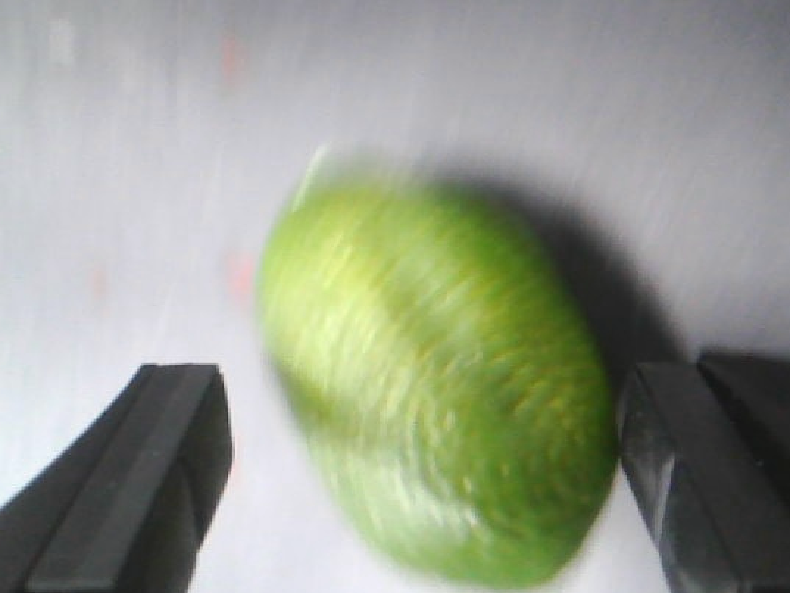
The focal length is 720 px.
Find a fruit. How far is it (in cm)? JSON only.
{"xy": [431, 349], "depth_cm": 11.0}
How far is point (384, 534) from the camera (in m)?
0.116
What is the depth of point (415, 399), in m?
0.110
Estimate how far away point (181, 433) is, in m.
0.094
